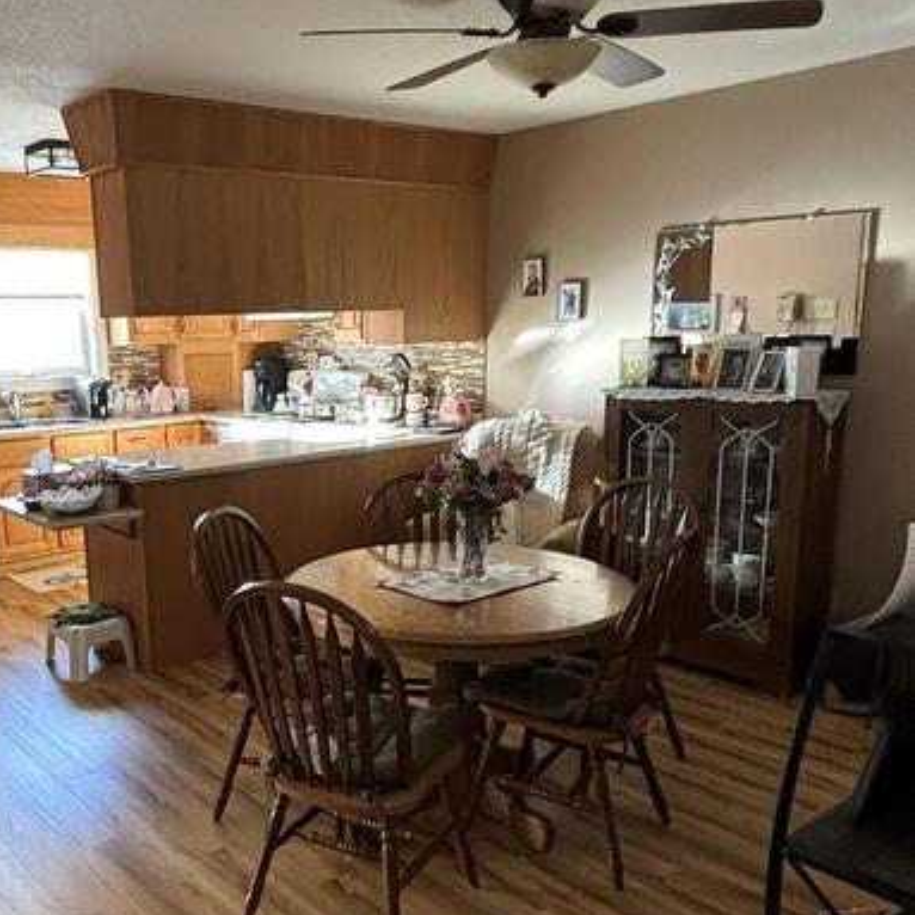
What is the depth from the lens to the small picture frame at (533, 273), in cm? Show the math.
Opposite edges: (533, 255), (533, 297)
Physical size across the line of sight ~ 22.2 cm
Size in the image = 297 - 255 = 42 px
Focal length ~ 940 px
Depth = focal length * physical size / size in the image = 940 * 22.2 / 42 = 496.9 cm
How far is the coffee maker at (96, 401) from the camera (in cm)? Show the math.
Opposite edges: (95, 377), (95, 420)
Physical size across the line of sight ~ 28.3 cm
Size in the image = 420 - 377 = 43 px
Depth = focal length * physical size / size in the image = 940 * 28.3 / 43 = 618.7 cm
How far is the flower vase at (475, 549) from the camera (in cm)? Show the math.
Opposite edges: (476, 508), (473, 581)
Physical size across the line of sight ~ 22.0 cm
Size in the image = sqrt((476 - 473)**2 + (581 - 508)**2) = 73 px
Depth = focal length * physical size / size in the image = 940 * 22.0 / 73 = 283.3 cm
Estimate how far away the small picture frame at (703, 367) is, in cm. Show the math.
Opposite edges: (708, 340), (700, 388)
Physical size across the line of sight ~ 19.8 cm
Size in the image = sqrt((708 - 700)**2 + (388 - 340)**2) = 49 px
Depth = focal length * physical size / size in the image = 940 * 19.8 / 49 = 379.8 cm
